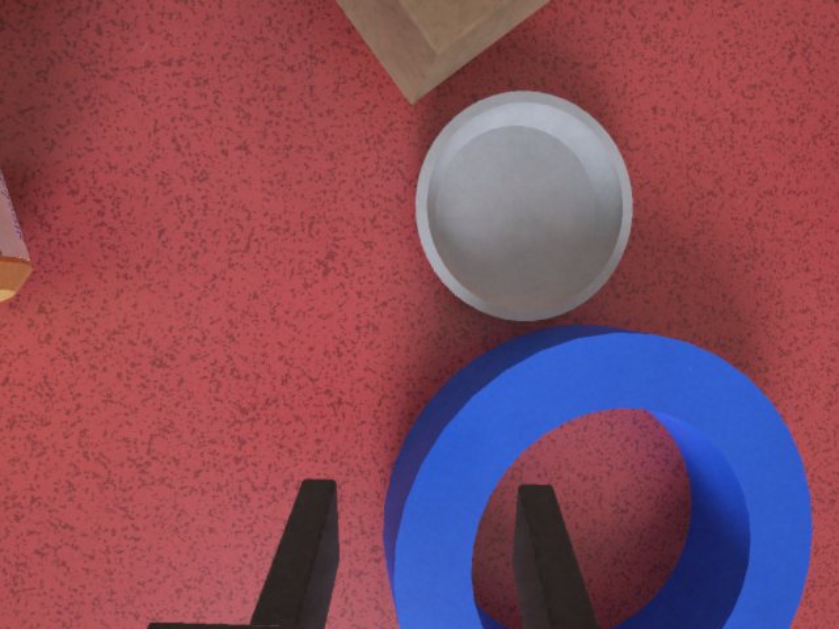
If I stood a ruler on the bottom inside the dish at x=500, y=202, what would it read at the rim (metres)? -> 0.008 meters.
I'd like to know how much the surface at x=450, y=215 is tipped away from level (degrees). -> 0°.
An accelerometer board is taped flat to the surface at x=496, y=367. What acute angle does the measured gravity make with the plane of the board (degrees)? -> 0°.
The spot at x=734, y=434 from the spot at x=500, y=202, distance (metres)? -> 0.086 meters.
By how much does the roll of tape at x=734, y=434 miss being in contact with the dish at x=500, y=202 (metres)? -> 0.004 meters.
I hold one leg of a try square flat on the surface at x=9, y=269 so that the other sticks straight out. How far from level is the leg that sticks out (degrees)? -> 4°.
